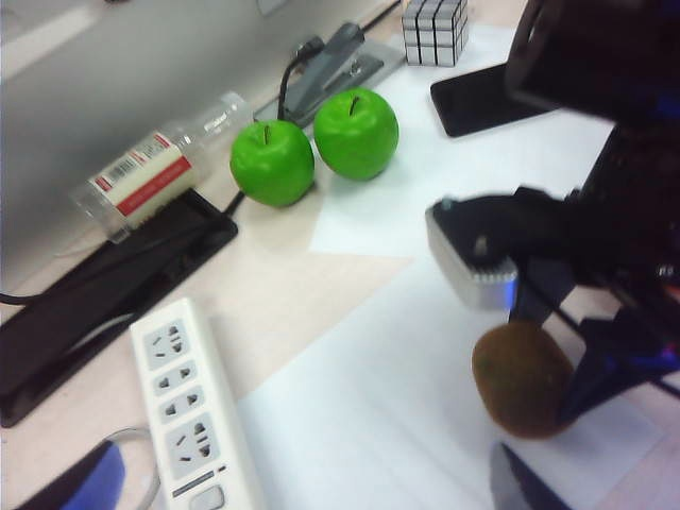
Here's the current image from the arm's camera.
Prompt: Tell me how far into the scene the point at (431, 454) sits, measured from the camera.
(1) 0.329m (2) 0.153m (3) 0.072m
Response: 1

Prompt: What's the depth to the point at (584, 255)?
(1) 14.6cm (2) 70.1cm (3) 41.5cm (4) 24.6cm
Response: 4

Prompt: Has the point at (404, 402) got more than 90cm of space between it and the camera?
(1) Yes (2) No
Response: 2

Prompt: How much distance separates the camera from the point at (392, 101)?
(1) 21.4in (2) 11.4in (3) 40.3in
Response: 1

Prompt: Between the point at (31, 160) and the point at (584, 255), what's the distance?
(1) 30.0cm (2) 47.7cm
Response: 2

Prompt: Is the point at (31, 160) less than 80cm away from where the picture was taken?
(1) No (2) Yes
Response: 2

